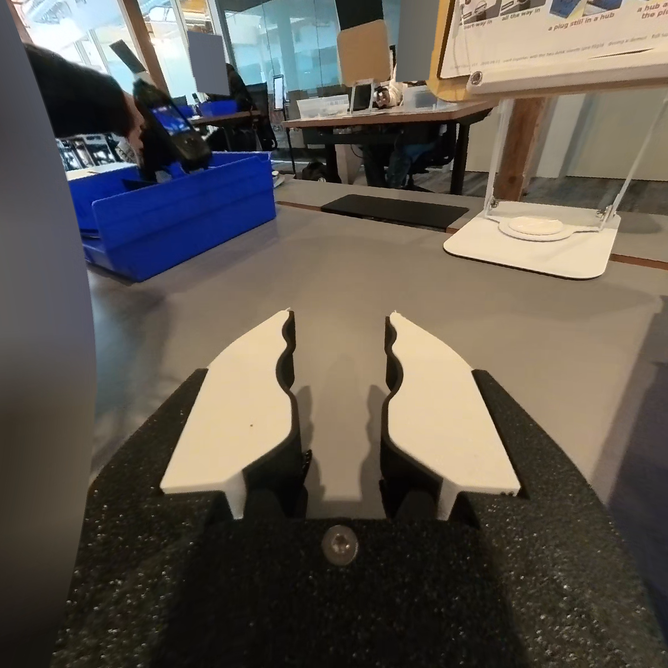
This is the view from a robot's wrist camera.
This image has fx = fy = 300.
Q: Does the gap between the lens and the spot at pixel [638, 285] exceed 700mm?
A: no
Q: Which is nearer in depth, the spot at pixel [617, 454] or the spot at pixel [454, 641]?
A: the spot at pixel [454, 641]
Q: How far away does the spot at pixel [488, 272] sit from the point where this was shot? In mm, please.
A: ~328mm
Q: Going by depth from the camera, is the spot at pixel [168, 201] the nearer one relative to the spot at pixel [174, 411]?
A: no
